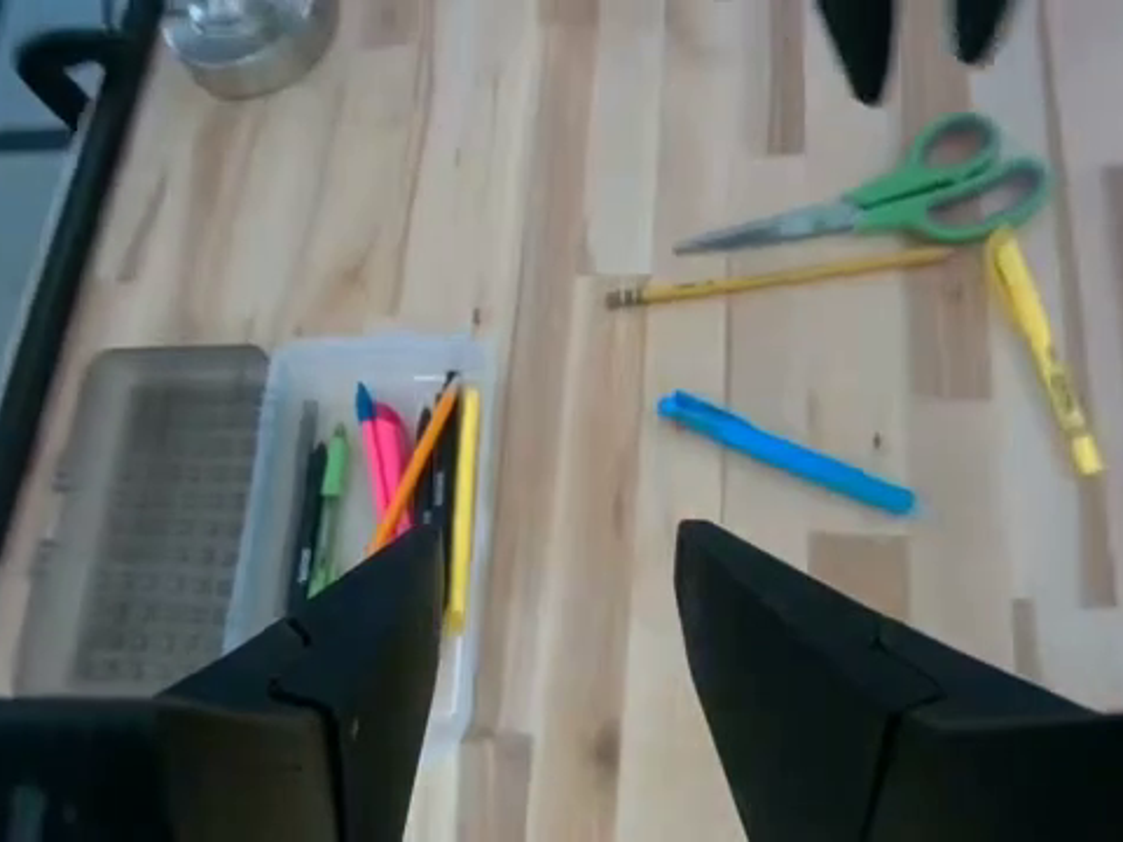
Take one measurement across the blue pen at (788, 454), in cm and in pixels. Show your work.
True span ≈ 13.5 cm
Edge pixels: (660, 399), (911, 508)
Span in pixels = √((911 - 660)² + (508 - 399)²) = 274 px
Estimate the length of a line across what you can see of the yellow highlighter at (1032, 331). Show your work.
True span ≈ 13.3 cm
Edge pixels: (992, 237), (1093, 474)
Span in pixels = √((1093 - 992)² + (474 - 237)²) = 258 px
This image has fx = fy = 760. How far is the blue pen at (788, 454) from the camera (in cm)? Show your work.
Distance from the camera = focal length · true span / span in pixels = 760 · 13.5 / 274 = 37.4 cm
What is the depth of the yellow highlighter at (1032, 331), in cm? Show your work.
Distance from the camera = focal length · true span / span in pixels = 760 · 13.3 / 258 = 39.2 cm
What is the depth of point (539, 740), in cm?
38.5
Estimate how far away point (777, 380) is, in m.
0.413
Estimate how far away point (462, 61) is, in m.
0.530
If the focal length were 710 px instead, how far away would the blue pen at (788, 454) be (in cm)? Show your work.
Distance from the camera = focal length · true span / span in pixels = 710 · 13.5 / 274 = 35.0 cm
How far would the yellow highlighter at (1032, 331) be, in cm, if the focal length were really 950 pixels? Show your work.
Distance from the camera = focal length · true span / span in pixels = 950 · 13.3 / 258 = 49.0 cm
